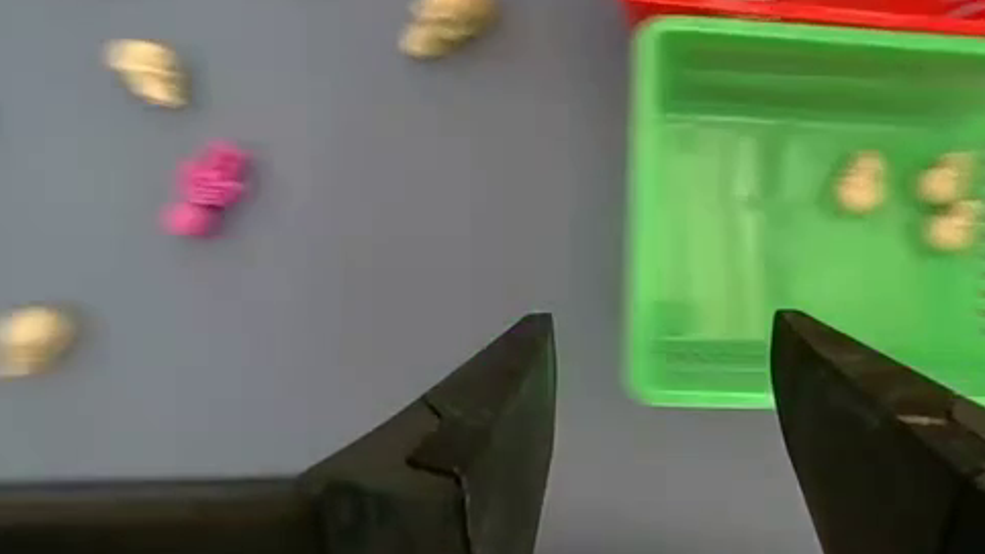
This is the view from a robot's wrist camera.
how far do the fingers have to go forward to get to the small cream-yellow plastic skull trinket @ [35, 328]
Approx. 97 millimeters.

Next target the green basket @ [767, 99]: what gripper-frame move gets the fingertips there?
That's 52 millimeters right, 21 millimeters up and 149 millimeters forward.

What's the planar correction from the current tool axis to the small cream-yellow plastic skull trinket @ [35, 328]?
The sideways and vertical offset from the gripper's axis to the small cream-yellow plastic skull trinket @ [35, 328] is 195 millimeters left and 46 millimeters down.

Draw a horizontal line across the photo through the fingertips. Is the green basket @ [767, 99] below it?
No.

